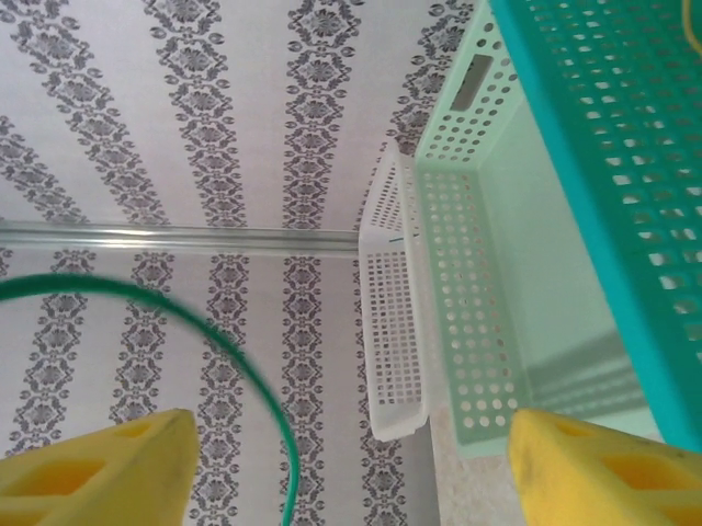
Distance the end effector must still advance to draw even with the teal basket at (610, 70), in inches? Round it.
7 inches
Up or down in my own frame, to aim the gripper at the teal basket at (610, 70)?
up
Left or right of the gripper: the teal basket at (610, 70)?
right
